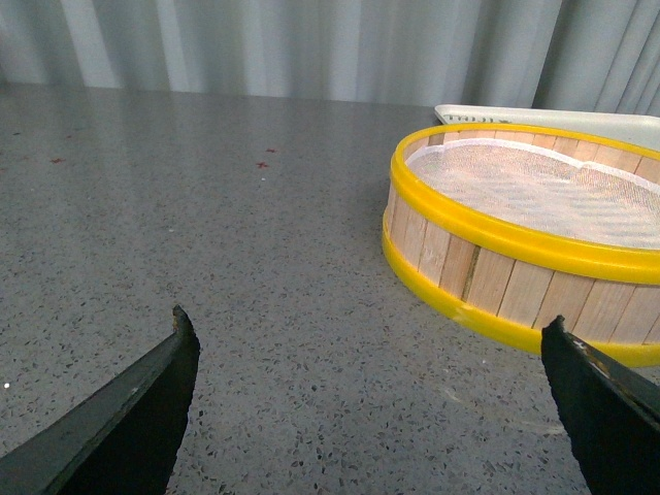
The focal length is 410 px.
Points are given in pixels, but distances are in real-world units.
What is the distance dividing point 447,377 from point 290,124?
0.47m

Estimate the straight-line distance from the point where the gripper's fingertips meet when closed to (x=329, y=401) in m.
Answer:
0.10

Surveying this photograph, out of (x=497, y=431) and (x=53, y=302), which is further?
(x=53, y=302)

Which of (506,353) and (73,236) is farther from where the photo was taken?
(73,236)

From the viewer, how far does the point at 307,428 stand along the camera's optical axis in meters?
0.17

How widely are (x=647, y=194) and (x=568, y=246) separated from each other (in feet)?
0.65

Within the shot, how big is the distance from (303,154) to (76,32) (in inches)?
20.14

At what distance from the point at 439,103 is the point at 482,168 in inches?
16.04

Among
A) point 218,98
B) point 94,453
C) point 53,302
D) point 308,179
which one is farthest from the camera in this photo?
point 218,98

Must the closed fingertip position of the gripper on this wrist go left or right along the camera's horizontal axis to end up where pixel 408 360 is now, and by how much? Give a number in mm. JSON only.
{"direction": "right", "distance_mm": 32}

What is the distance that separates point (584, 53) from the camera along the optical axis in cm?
65.2

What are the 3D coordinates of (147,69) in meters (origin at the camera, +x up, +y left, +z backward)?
(0.325, 0.321, -0.721)

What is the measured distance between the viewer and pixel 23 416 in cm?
17.3

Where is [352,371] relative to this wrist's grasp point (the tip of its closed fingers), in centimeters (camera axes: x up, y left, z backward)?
(-3.7, -0.2, -10.0)

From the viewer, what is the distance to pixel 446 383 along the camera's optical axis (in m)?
0.20

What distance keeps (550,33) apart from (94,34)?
2.452ft

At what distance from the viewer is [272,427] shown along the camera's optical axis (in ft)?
0.57

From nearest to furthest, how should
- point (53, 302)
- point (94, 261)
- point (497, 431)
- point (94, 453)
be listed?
1. point (94, 453)
2. point (497, 431)
3. point (53, 302)
4. point (94, 261)

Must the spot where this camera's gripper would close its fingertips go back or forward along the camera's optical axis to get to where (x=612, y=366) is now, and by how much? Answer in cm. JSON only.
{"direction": "back", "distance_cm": 2.0}

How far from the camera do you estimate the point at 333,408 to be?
7.22 inches

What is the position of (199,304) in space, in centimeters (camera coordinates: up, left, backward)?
(-3.0, 7.6, -24.0)

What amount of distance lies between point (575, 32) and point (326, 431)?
748 millimetres

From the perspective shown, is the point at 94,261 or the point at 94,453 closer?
the point at 94,453

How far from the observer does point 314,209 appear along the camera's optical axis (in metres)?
0.35

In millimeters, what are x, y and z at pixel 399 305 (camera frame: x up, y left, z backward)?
(-31, -42, -249)

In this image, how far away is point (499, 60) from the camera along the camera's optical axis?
67.6cm

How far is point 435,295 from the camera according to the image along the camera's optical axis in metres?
0.24
